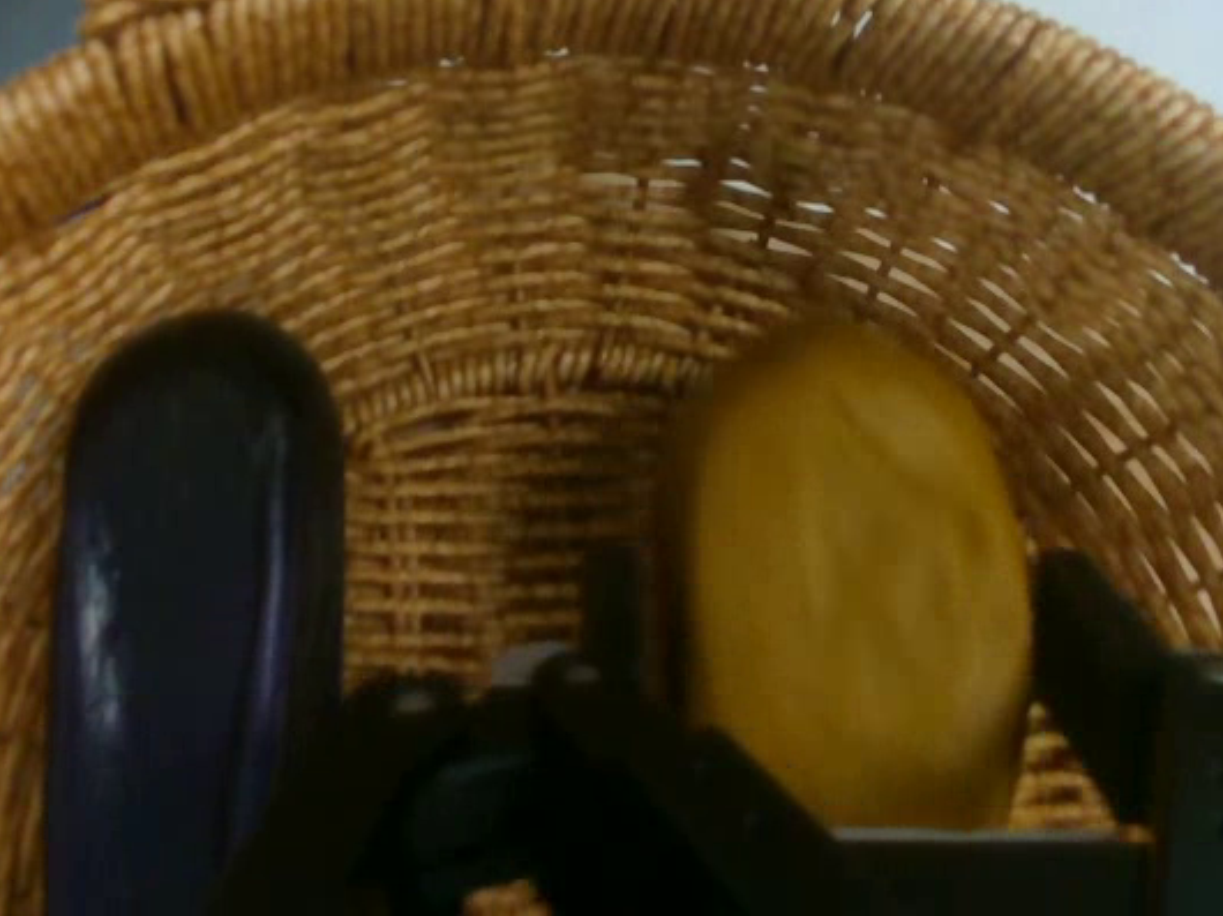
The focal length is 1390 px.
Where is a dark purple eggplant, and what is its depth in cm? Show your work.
Pixel: (190, 596)
Endpoints: (57, 609), (340, 625)
Span in the image = sqrt((340 - 57)**2 + (625 - 609)**2) = 283 px
Physical span ~ 4.0 cm
Distance = focal length * physical span / span in the image = 1390 * 4.0 / 283 = 19.6 cm
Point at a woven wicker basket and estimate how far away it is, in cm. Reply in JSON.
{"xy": [559, 86], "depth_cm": 21.8}
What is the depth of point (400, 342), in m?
0.24
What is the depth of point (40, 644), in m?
0.23
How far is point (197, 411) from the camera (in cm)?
20.9
